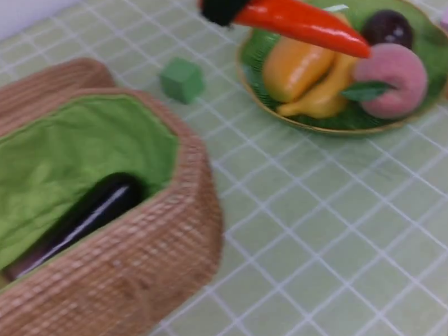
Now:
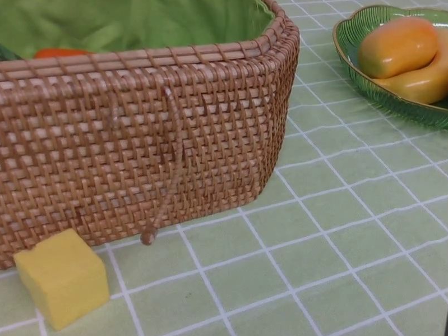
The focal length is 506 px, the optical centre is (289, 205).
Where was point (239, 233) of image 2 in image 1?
[212, 311]
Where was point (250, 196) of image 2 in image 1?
[211, 275]
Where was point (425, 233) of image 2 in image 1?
[358, 257]
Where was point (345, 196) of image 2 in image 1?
[288, 242]
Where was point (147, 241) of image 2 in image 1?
out of view
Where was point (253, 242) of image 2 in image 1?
[224, 316]
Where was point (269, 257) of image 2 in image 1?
[241, 327]
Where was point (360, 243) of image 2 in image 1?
[308, 287]
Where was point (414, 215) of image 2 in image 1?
[347, 241]
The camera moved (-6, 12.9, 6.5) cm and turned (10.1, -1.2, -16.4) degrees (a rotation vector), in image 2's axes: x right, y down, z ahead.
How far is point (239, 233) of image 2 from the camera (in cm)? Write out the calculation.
In image 1: (212, 311)
Lens distortion: small
Corrected for the turn = (212, 311) rotated by (-10.1, 1.2, 16.4) degrees = (178, 380)
Shift in y = 380 - 233 = 147 px
Pixels from centre = 380 - 205 = 175 px
Depth = (focal length * move down - pixels from centre * move ahead) / shift = (506 * 12.9 - 175 * 6.5) / 147 = (6527.4 - 1137.5) / 147 = 5389.9 / 147 = 36.7 cm
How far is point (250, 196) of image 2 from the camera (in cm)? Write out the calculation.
In image 1: (211, 275)
Lens distortion: small
Corrected for the turn = (211, 275) rotated by (-10.1, 1.2, 16.4) degrees = (189, 343)
Shift in y = 343 - 196 = 147 px
Pixels from centre = 343 - 205 = 138 px
Depth = (focal length * move down - pixels from centre * move ahead) / shift = (506 * 12.9 - 138 * 6.5) / 147 = (6527.4 - 897) / 147 = 5630.4 / 147 = 38.3 cm
